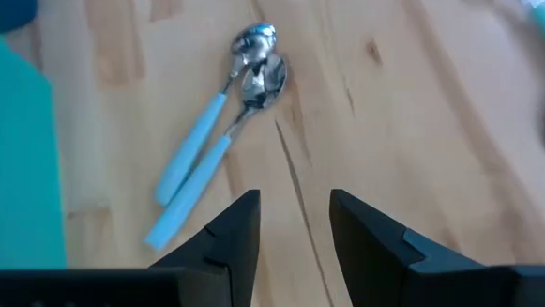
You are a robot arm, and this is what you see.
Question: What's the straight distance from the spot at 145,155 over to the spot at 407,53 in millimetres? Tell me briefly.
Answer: 205 millimeters

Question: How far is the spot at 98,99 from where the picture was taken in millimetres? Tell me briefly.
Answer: About 241 millimeters.

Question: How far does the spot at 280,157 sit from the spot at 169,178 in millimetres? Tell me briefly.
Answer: About 78 millimeters, straight-line.

